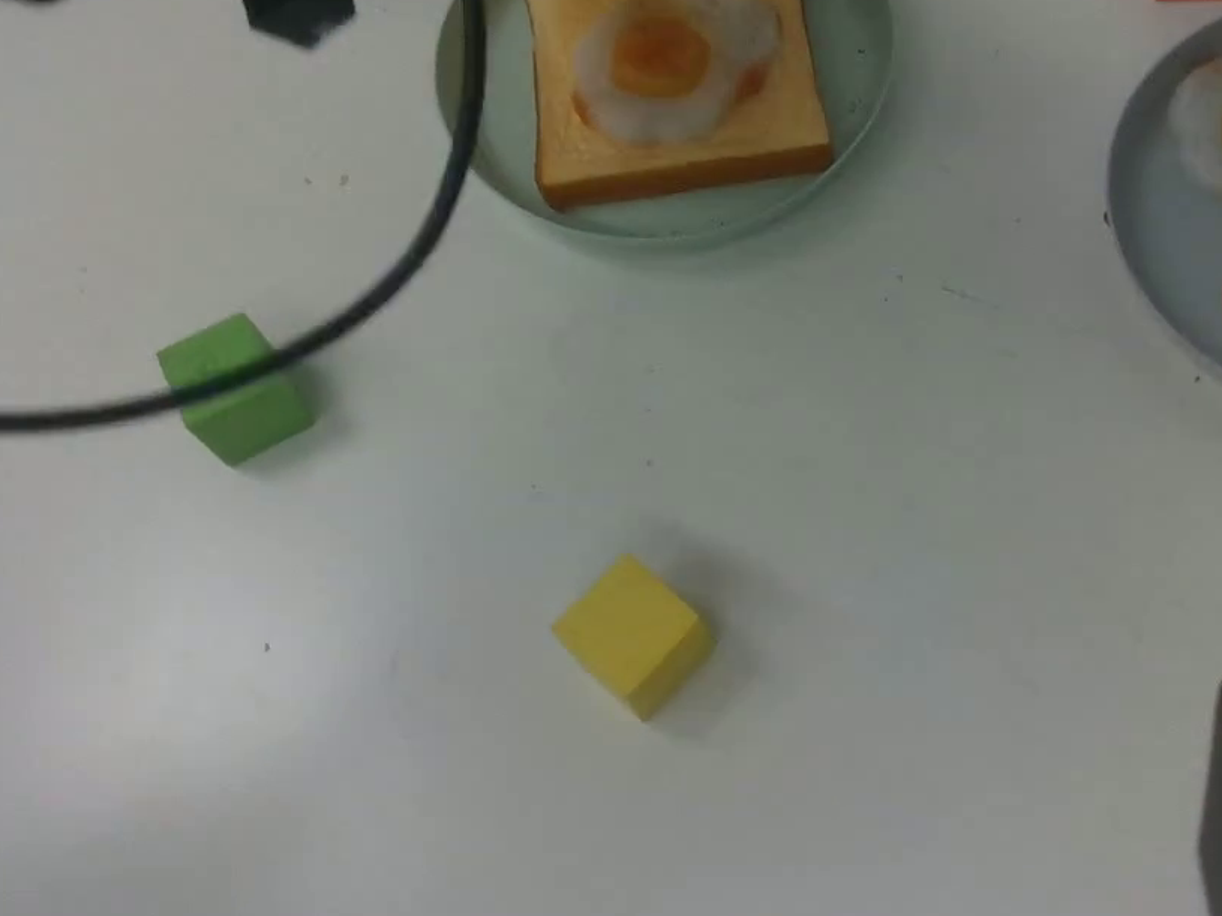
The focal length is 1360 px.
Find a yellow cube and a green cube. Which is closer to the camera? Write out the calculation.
Yellow cube: at (631, 628), depth ≈ 43.1 cm
Green cube: at (258, 416), depth ≈ 49.1 cm
Depths: 43.1 < 49.1
Answer: yellow cube
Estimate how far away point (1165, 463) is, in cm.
47.7
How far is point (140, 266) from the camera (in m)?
0.55
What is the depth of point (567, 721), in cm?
45.6
